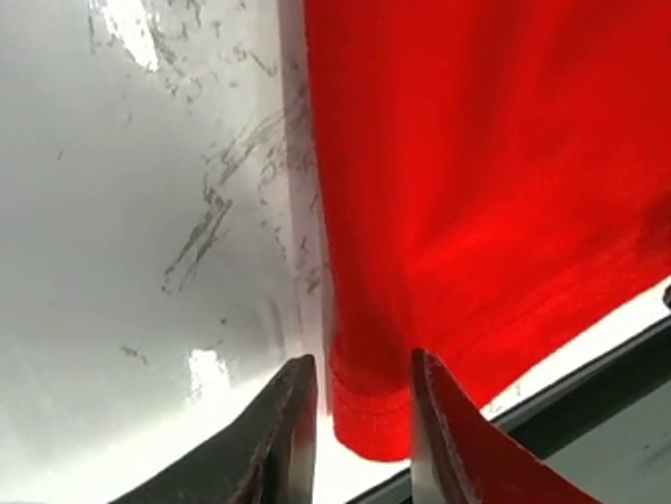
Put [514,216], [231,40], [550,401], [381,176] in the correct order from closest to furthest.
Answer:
[231,40], [381,176], [514,216], [550,401]

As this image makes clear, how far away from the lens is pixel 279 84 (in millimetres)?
121

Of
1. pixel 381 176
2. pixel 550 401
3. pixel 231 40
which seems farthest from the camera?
pixel 550 401

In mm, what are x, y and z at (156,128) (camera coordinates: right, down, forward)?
(-26, -18, 114)

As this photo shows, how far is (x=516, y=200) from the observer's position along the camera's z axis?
162mm

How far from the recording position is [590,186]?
175 millimetres

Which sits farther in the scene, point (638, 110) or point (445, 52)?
point (638, 110)

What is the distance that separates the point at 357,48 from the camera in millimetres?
121

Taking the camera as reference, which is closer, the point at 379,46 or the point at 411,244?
the point at 379,46

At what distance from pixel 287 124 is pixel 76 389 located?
5.7 cm

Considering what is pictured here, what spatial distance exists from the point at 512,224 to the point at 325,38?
0.067 meters

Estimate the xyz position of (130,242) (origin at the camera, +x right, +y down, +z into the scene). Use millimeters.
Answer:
(-32, -1, 122)

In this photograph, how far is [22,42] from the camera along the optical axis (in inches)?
3.85

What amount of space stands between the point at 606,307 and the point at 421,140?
0.325 feet

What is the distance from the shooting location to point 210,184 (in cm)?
12.4

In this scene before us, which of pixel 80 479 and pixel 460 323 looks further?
pixel 460 323

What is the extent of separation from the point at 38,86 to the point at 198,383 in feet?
0.215

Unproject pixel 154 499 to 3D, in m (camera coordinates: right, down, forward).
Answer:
(-0.018, 0.025, 0.079)

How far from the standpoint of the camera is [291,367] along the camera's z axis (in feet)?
0.434

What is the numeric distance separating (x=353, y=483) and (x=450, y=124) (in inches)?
3.92

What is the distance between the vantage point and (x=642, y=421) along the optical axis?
0.918ft

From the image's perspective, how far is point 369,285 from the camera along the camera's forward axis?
0.484ft

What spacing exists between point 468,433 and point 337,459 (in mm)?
92
